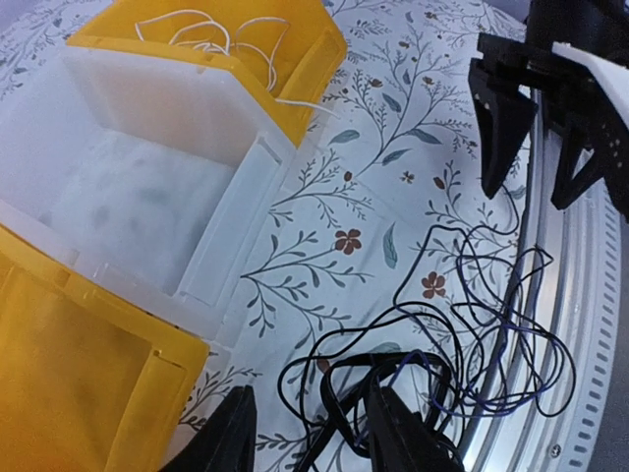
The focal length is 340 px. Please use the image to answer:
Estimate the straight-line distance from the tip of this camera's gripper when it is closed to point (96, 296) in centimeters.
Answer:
8.8

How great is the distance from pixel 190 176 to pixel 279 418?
0.534 ft

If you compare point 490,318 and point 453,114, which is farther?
point 453,114

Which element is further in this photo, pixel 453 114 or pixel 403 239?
pixel 453 114

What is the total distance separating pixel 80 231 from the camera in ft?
0.630

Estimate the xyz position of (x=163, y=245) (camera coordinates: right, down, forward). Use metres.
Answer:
(-0.092, 0.008, 0.195)

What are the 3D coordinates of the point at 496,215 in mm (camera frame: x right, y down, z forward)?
(142, -12, 231)

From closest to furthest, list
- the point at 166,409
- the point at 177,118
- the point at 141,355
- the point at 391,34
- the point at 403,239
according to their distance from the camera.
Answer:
the point at 166,409 → the point at 141,355 → the point at 177,118 → the point at 403,239 → the point at 391,34

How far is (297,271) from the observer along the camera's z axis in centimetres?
20.0

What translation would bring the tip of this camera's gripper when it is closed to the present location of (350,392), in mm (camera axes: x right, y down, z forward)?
(21, 36, 75)

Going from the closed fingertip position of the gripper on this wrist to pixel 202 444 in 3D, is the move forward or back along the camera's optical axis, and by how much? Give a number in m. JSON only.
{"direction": "back", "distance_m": 0.033}

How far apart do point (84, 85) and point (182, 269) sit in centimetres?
15.0

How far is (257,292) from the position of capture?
7.60 inches

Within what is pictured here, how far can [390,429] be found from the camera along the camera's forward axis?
0.068 meters

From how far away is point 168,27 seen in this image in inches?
9.81

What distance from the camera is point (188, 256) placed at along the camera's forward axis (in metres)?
0.194

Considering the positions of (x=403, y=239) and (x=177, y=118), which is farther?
(x=403, y=239)

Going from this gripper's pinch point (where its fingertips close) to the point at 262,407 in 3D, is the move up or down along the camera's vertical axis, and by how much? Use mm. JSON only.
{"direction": "down", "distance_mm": 46}

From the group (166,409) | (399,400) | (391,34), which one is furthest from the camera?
(391,34)

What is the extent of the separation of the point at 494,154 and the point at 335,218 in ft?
0.352

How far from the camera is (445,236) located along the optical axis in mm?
220

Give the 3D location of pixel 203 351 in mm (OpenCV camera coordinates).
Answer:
(-52, 57, 148)

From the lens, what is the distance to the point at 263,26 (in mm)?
239

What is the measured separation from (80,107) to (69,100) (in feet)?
0.045

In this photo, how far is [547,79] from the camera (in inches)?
5.08

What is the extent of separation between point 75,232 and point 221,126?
12.6cm

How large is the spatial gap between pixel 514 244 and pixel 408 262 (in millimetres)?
93
